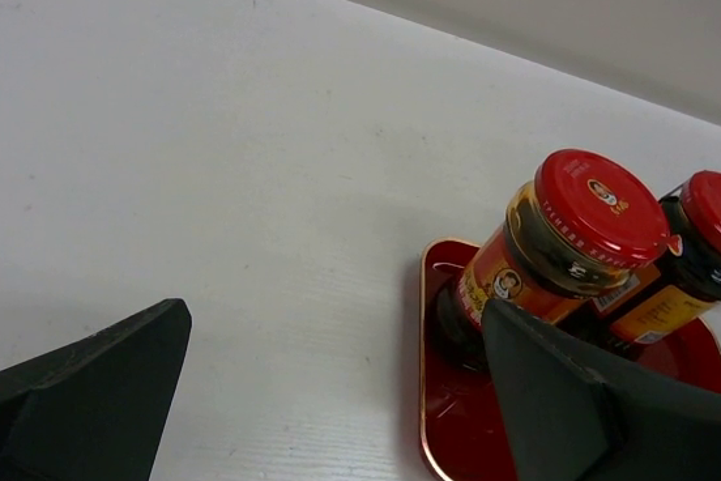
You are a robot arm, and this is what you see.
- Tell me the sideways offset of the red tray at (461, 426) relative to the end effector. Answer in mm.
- Right by 68 mm
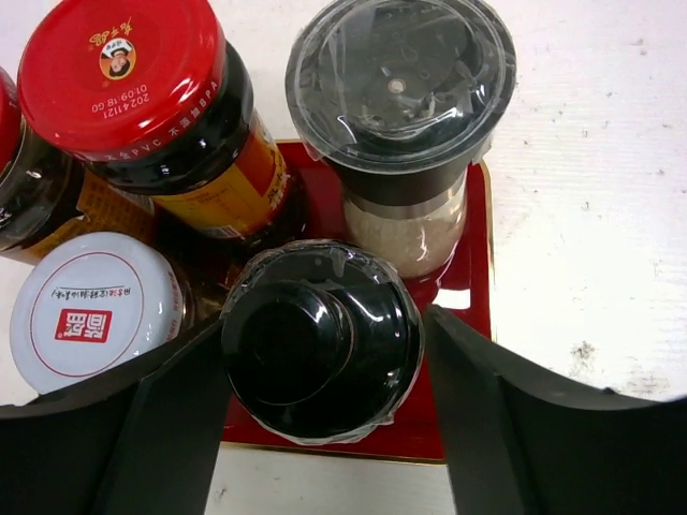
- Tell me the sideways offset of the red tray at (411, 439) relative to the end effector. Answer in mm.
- Right by 37 mm
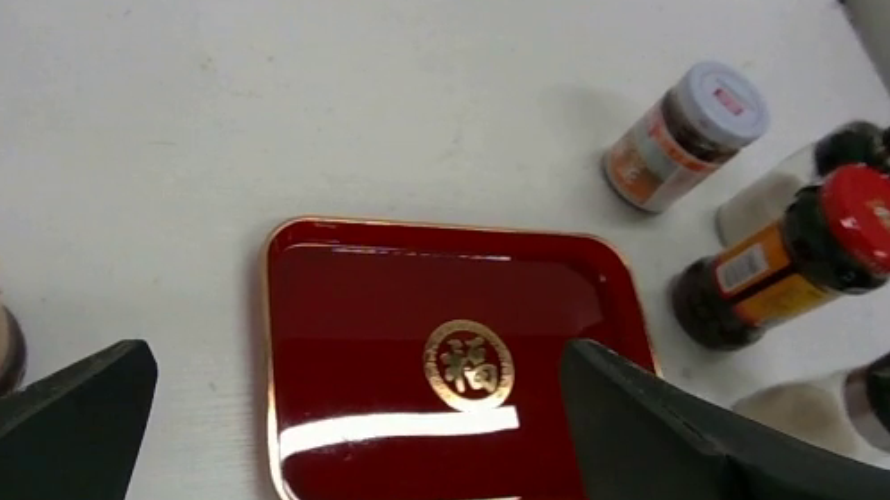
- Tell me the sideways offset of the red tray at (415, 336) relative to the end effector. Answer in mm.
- Right by 27 mm
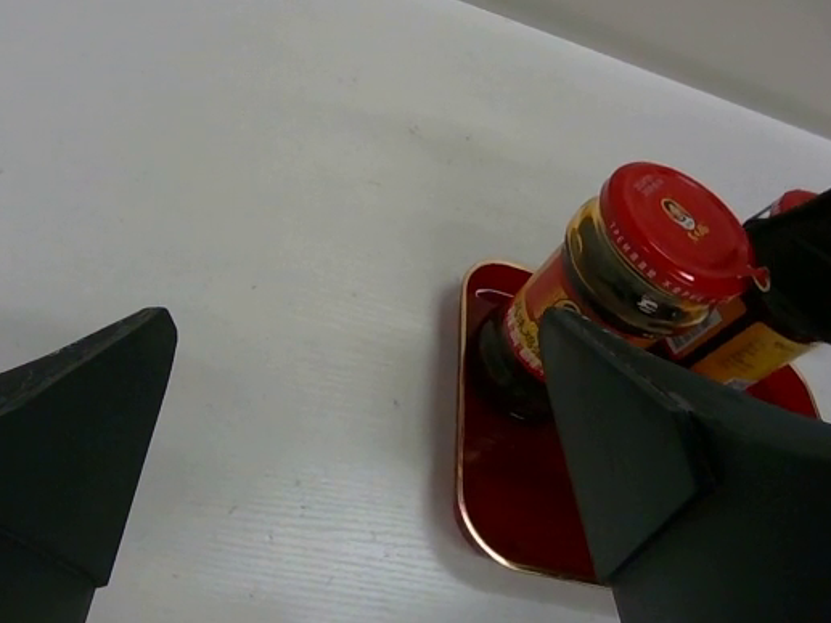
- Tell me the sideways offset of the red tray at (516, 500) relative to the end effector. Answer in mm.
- Right by 71 mm
